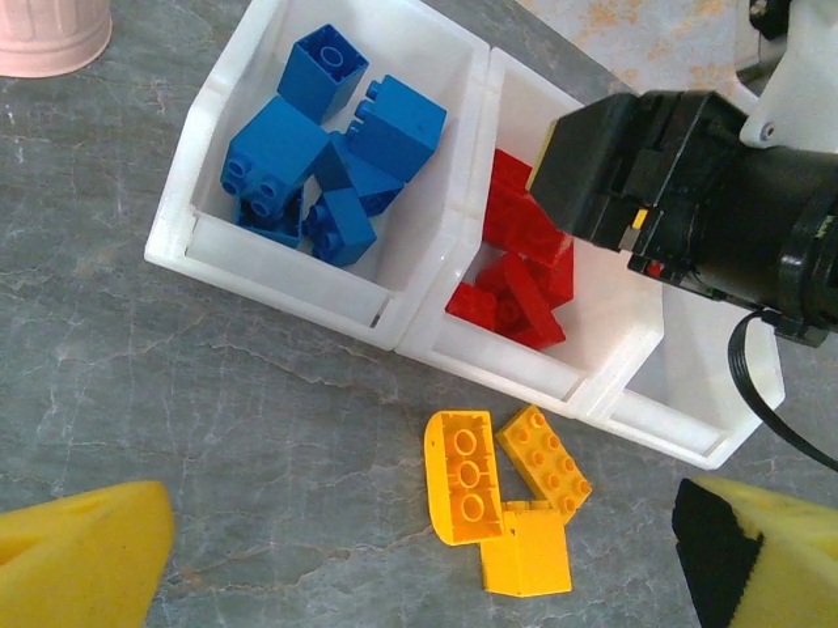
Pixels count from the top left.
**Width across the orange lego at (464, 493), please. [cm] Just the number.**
3.7

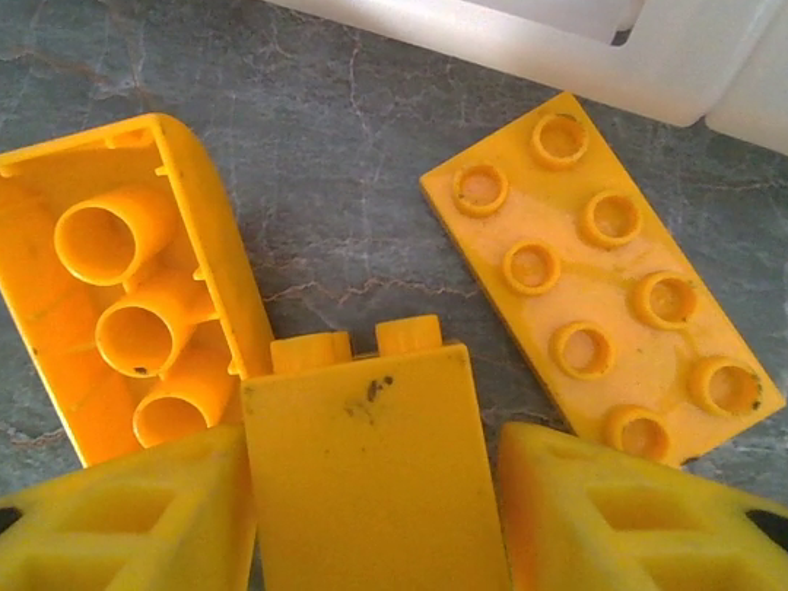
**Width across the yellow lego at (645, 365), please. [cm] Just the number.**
3.1

